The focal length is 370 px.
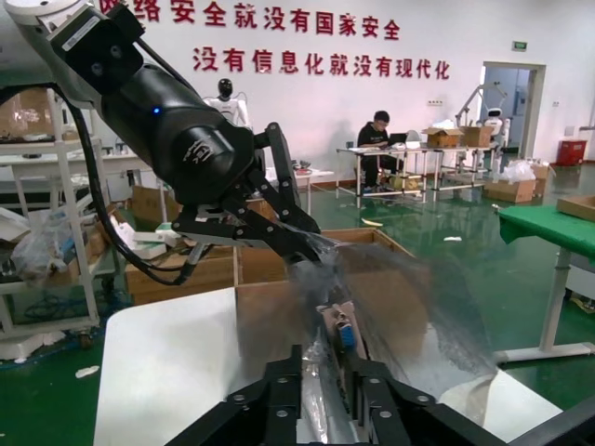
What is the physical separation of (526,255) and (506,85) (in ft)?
13.706

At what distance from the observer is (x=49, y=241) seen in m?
1.781

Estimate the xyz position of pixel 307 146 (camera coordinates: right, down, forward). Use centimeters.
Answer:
(10.9, -112.1, 518.1)

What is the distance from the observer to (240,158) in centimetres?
25.3

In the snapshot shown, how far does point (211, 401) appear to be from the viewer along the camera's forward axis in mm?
542

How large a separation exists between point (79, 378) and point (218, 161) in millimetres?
1877

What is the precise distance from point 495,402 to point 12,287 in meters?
2.030

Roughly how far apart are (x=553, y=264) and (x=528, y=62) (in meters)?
4.562

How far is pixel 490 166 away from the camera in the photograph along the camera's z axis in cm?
529.2

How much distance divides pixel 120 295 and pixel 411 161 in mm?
4263

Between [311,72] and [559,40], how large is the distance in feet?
13.916

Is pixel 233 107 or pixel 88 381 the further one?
pixel 233 107

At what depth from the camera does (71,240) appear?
1.822 metres

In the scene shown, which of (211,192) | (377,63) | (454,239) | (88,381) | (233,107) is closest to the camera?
(211,192)

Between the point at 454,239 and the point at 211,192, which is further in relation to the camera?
the point at 454,239

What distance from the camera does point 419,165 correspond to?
5.331 metres

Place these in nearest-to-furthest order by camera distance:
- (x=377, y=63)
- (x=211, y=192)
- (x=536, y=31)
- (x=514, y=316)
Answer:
(x=211, y=192)
(x=514, y=316)
(x=377, y=63)
(x=536, y=31)

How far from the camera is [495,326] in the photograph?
6.640 feet

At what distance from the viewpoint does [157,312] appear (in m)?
0.799

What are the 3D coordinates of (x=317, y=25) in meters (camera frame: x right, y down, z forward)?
(0.237, -2.649, 4.795)

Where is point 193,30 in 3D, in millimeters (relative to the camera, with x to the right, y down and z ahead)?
(-1285, -2373, 4390)

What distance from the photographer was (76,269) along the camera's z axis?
178.5 centimetres
